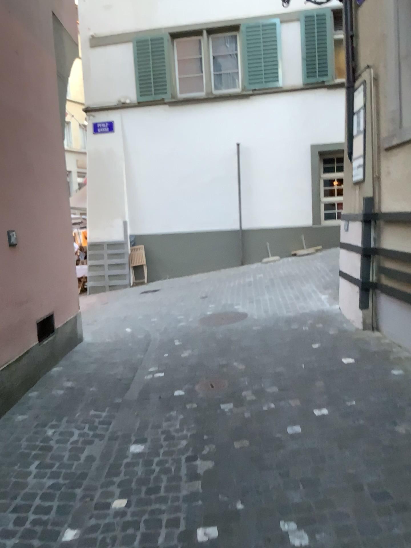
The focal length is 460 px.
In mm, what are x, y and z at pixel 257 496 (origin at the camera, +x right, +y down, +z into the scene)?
(272, 1189, 2391)

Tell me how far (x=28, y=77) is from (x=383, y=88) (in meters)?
3.35

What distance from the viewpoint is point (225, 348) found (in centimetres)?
493

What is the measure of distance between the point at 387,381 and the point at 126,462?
6.96ft

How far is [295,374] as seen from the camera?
4008mm

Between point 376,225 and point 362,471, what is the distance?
9.32 ft

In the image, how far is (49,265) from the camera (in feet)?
15.1

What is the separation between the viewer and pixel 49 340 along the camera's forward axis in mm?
4496

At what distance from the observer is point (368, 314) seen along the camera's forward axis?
4973mm

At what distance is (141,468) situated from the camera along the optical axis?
277 centimetres

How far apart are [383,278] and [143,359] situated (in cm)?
260

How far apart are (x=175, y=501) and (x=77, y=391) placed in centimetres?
181

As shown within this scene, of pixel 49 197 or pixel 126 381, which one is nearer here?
pixel 126 381

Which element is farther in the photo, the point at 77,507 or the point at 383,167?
the point at 383,167

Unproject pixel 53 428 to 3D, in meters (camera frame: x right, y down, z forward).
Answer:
(-1.08, 1.15, 3.30)

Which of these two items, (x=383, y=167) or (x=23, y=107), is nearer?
(x=23, y=107)

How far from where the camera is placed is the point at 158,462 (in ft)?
9.27

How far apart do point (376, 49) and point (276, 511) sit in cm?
411

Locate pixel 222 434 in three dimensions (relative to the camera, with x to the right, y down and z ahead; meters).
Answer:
(0.12, 1.13, 3.11)

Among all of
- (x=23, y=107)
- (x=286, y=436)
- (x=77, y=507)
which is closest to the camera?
(x=77, y=507)

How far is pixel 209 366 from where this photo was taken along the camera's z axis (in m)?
4.49

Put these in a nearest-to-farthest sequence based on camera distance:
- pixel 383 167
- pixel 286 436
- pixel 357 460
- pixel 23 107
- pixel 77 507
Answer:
pixel 77 507 → pixel 357 460 → pixel 286 436 → pixel 23 107 → pixel 383 167

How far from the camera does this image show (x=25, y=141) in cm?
412
